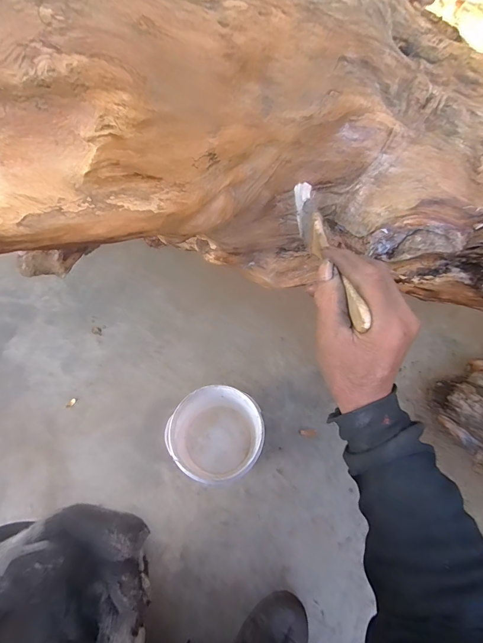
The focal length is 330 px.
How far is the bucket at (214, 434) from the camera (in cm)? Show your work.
Opposite edges: (164, 434), (264, 434)
True span across the view ≈ 19.3 cm
Span in pixels = 264 - 164 = 100 px
Distance = focal length * true span / span in pixels = 330 * 19.3 / 100 = 63.7 cm
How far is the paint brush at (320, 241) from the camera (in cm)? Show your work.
Opposite edges: (294, 185), (364, 333)
True span across the view ≈ 14.9 cm
Span in pixels = sqrt((364 - 294)^2 + (333 - 185)^2) = 164 px
Distance = focal length * true span / span in pixels = 330 * 14.9 / 164 = 30.0 cm
